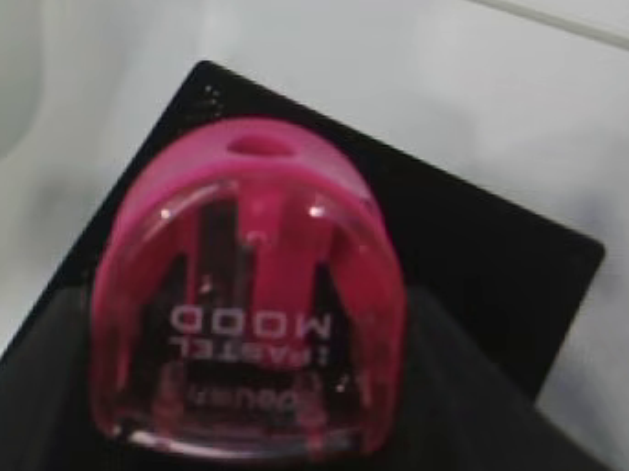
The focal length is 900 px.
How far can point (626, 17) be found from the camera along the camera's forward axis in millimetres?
267

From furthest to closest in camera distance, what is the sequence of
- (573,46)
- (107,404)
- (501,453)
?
1. (573,46)
2. (107,404)
3. (501,453)

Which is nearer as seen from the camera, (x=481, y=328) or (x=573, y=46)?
(x=481, y=328)

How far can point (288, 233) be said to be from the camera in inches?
3.89

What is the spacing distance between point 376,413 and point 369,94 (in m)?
0.17

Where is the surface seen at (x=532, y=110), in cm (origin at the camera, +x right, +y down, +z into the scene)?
(6.2, -3.6, 25.9)

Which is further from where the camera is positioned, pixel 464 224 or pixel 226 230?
pixel 464 224

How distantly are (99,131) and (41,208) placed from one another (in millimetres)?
29

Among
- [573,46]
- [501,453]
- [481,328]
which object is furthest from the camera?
[573,46]

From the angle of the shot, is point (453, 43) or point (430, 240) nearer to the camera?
point (430, 240)

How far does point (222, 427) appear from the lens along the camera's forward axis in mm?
106

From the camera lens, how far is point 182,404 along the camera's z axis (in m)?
0.10

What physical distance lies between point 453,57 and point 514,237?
0.14 metres

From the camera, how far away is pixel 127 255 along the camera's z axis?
0.327ft

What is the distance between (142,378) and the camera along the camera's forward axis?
0.342 feet

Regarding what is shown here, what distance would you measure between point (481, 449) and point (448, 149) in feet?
0.59

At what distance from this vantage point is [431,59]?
0.27 metres

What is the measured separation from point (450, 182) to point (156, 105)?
14.7 centimetres

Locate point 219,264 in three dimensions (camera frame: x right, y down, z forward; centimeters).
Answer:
(-1.1, 0.3, 10.0)

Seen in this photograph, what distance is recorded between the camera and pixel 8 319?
0.25m

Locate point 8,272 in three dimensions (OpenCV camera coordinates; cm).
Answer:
(-8.7, 1.1, 25.3)

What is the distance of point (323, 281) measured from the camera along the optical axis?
0.10m
